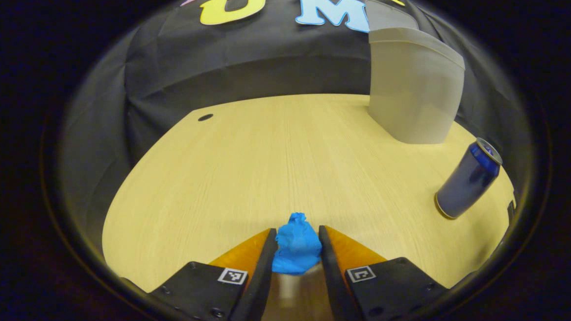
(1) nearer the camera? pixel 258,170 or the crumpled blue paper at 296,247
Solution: crumpled blue paper at 296,247
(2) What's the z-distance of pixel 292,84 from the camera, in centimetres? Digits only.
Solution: 58.4
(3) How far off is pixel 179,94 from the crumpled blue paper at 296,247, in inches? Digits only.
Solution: 33.8
